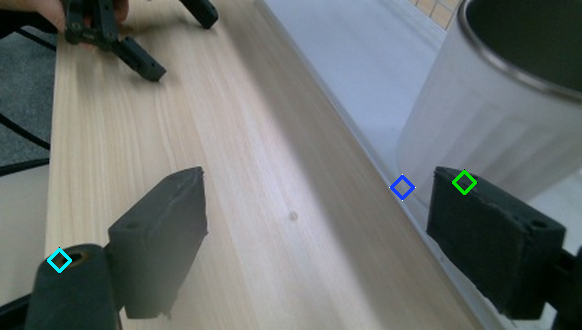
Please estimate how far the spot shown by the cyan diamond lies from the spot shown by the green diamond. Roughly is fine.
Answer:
0.10 m
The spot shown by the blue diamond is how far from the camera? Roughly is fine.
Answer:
0.21 m
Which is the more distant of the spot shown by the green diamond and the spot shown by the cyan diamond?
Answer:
the spot shown by the green diamond
